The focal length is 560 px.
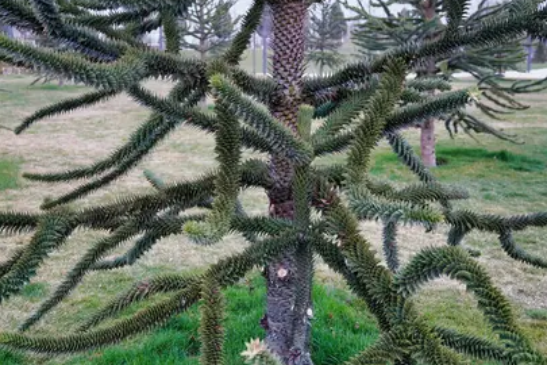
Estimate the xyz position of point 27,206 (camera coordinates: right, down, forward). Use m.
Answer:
(-4.47, 0.43, 9.79)

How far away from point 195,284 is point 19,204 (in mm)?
8774

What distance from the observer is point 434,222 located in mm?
1759

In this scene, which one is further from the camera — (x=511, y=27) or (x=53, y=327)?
(x=53, y=327)

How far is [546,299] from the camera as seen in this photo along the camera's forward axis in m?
6.69

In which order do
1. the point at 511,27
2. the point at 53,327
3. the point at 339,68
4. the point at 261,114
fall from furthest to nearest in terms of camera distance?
the point at 53,327, the point at 339,68, the point at 511,27, the point at 261,114

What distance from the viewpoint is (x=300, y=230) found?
2.50 meters

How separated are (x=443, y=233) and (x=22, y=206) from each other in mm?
7235

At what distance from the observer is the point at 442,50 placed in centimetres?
245

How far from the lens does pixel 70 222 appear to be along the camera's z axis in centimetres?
239

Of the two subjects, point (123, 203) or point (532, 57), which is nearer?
point (123, 203)

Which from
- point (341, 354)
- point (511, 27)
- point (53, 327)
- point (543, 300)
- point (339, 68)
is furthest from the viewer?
point (543, 300)

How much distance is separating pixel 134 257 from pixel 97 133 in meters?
16.7

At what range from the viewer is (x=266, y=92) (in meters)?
2.80

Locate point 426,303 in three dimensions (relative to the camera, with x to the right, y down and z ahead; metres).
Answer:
(1.66, 1.33, 6.26)

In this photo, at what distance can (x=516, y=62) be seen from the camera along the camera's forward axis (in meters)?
11.7

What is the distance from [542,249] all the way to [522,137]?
10044 mm

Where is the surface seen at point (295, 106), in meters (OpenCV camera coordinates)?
(0.11, -0.39, 2.82)

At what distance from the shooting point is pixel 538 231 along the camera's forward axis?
9.09 metres

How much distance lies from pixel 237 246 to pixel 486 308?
652 centimetres

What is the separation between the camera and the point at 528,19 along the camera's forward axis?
89.5 inches

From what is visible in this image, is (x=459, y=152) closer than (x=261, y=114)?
No

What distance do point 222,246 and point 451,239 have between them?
16.9ft
